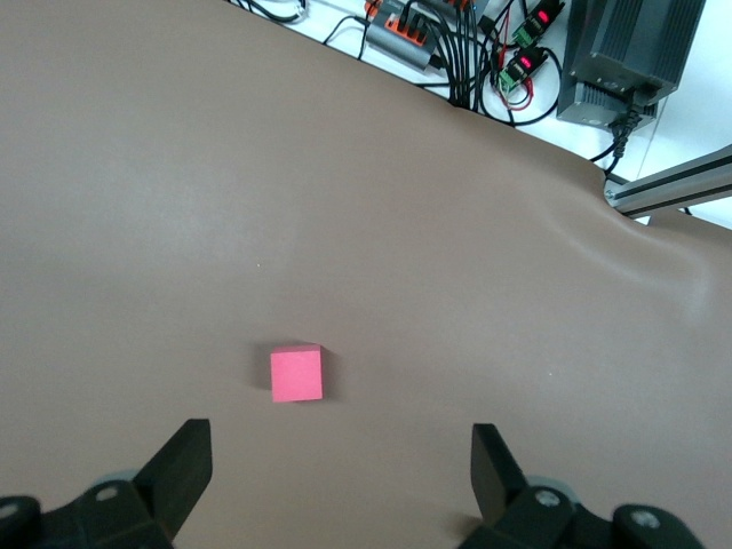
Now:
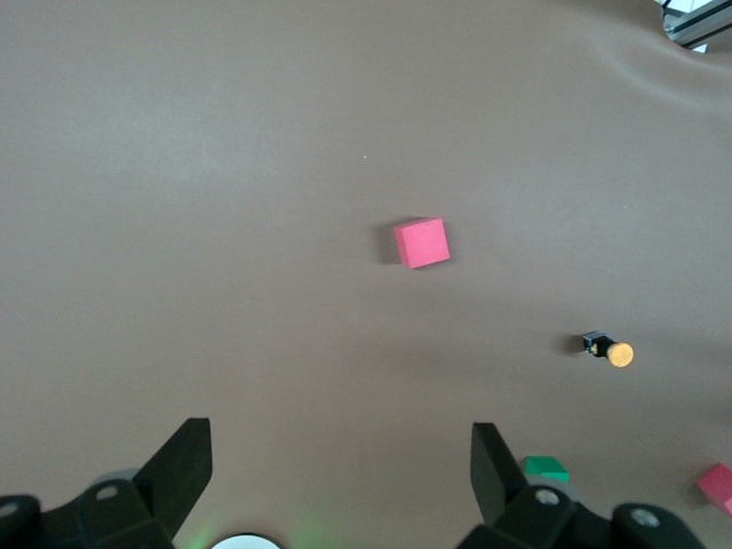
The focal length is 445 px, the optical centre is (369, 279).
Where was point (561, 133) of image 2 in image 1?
[483, 279]
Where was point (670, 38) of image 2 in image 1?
[610, 204]
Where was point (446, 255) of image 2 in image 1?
[318, 395]
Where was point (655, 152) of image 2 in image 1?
[589, 319]
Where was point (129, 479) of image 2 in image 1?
on the gripper
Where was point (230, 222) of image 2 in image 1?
[93, 307]
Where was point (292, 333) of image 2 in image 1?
[132, 448]
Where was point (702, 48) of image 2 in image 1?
[645, 220]
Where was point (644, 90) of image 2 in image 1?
[580, 251]
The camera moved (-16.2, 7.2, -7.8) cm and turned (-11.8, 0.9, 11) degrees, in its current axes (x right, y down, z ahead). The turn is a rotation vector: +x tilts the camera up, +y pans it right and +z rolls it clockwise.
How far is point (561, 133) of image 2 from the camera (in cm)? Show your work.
Match in image 1: (483, 279)
Lens distortion: small
With the camera's turn undone = (483, 279) rotated by (11.8, -0.9, -11) degrees = (467, 165)
Parallax in x = 467 − 561 = -94 px
Pixels from centre = 467 − 369 = 98 px
Depth = (focal length × move right − pixels from centre × move ahead) / parallax = (445 × (-16.2) − 98 × (-7.8)) / (-94) = (-7209 − (-764.4)) / (-94) = -6444.6 / (-94) = 68.6 cm
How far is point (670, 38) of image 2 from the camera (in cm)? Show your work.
Match in image 1: (610, 204)
Lens distortion: small
With the camera's turn undone = (610, 204) rotated by (11.8, -0.9, -11) degrees = (589, 58)
Parallax in x = 589 − 670 = -81 px
Pixels from centre = 589 − 369 = 220 px
Depth = (focal length × move right − pixels from centre × move ahead) / parallax = (445 × (-16.2) − 220 × (-7.8)) / (-81) = (-7209 − (-1716)) / (-81) = -5493 / (-81) = 67.8 cm
